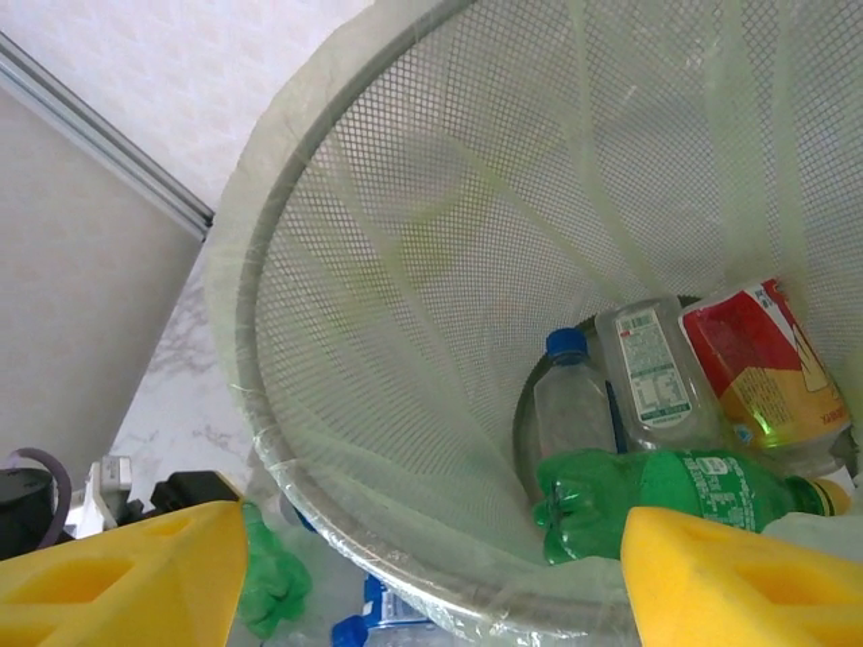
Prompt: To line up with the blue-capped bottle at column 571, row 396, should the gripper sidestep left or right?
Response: Right.

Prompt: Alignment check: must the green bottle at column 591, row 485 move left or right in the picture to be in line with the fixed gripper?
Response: Left.

